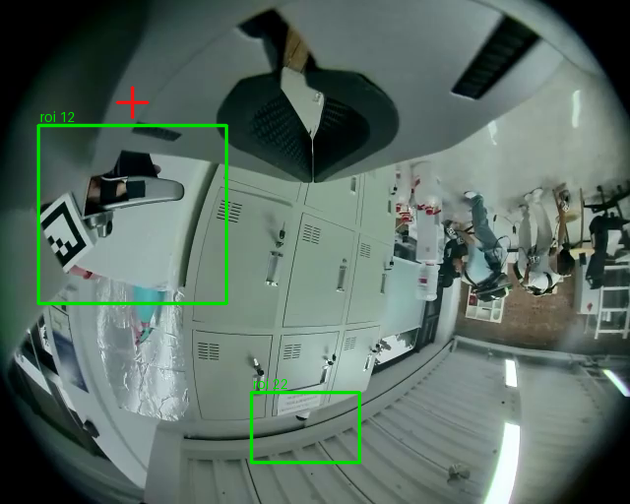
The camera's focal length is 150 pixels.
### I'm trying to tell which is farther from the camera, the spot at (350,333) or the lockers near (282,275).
spot at (350,333)

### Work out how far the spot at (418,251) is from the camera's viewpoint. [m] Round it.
1.9

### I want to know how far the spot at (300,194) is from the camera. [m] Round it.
0.6

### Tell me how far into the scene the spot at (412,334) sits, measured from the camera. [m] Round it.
2.8

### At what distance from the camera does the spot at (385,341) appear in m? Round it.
2.2

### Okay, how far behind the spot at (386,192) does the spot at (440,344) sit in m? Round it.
2.2

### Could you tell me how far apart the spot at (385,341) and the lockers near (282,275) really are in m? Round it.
2.6

